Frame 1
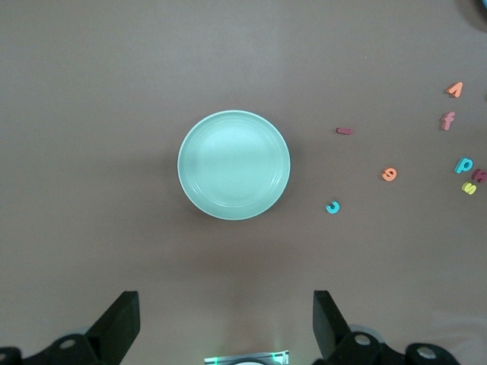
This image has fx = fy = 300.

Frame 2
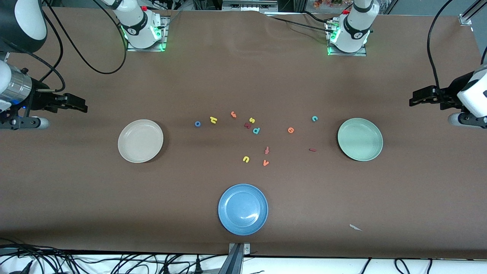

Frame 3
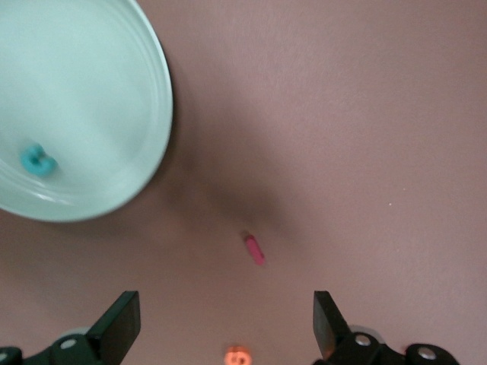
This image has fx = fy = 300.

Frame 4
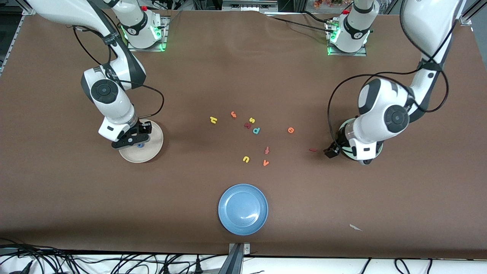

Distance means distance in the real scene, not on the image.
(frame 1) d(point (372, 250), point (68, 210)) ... 60.7 cm
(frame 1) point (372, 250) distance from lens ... 61.9 cm
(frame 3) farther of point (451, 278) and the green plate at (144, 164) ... point (451, 278)
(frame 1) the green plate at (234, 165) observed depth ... 54.2 cm
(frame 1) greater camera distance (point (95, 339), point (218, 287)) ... point (218, 287)
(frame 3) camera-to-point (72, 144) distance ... 24.7 cm
